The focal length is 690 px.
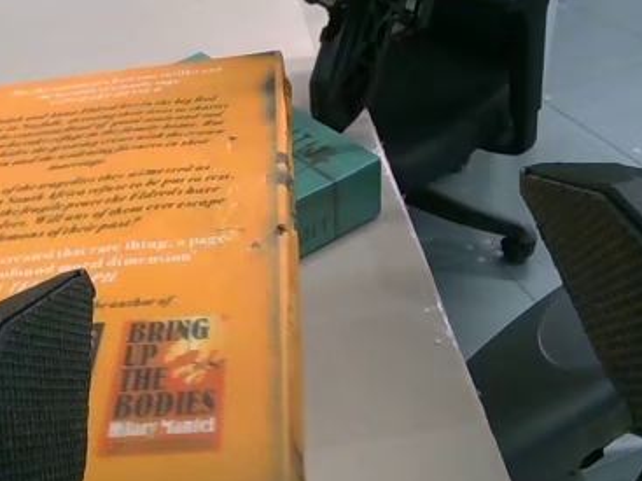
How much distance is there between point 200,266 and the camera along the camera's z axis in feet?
0.675

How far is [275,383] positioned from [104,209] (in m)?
0.096

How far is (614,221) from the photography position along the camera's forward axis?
80 mm

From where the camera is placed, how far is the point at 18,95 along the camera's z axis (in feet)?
0.994

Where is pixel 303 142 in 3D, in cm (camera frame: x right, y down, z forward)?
(-0.9, -4.5, 31.6)

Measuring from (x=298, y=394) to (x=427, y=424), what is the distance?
0.075 metres

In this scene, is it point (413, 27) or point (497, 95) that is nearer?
point (413, 27)

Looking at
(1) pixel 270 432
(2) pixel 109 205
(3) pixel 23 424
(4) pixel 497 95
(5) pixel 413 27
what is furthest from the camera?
(4) pixel 497 95

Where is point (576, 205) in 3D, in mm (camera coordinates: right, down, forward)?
(32, -4, 90)

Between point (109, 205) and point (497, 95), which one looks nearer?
point (109, 205)

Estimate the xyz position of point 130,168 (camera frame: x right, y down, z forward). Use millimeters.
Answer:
(-71, -27, 248)

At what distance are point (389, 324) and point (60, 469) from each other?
7.62 inches

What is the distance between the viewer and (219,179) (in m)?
0.242

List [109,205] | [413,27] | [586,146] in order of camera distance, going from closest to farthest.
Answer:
1. [109,205]
2. [413,27]
3. [586,146]

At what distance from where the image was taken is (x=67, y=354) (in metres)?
0.090

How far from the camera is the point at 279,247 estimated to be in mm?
211

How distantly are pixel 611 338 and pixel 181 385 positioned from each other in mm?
114

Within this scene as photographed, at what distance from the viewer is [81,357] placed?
0.315 feet

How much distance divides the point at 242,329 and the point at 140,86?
6.33 inches

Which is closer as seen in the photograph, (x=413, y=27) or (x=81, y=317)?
(x=81, y=317)

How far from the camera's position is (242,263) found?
207 mm

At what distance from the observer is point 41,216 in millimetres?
229

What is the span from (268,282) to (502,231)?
92.5cm
